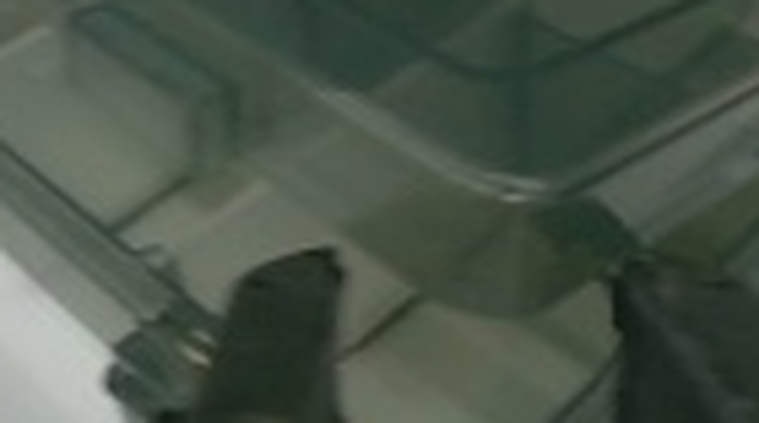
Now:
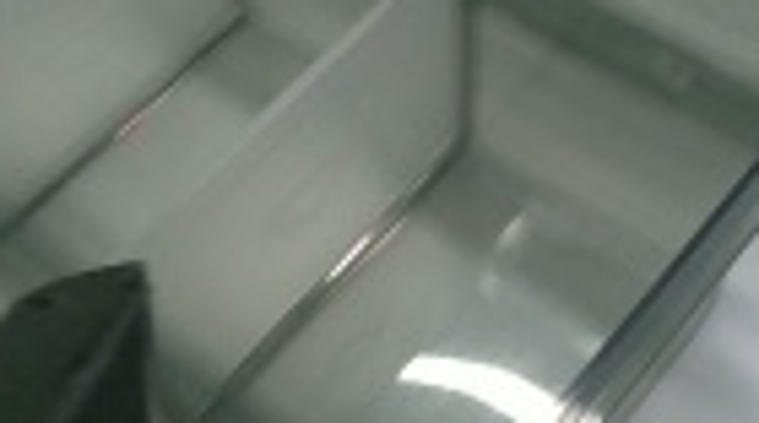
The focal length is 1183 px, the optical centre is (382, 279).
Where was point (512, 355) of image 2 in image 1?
out of view
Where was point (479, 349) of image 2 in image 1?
out of view
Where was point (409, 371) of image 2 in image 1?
hidden
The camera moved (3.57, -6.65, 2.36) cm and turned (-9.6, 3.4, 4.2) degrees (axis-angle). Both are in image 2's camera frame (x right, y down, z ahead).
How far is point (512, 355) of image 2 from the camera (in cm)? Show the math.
Match in image 1: out of view, so can't triangulate
Depth by eye ≈ 16.9 cm
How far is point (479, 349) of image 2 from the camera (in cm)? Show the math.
Match in image 1: out of view, so can't triangulate
Depth by eye ≈ 17.0 cm
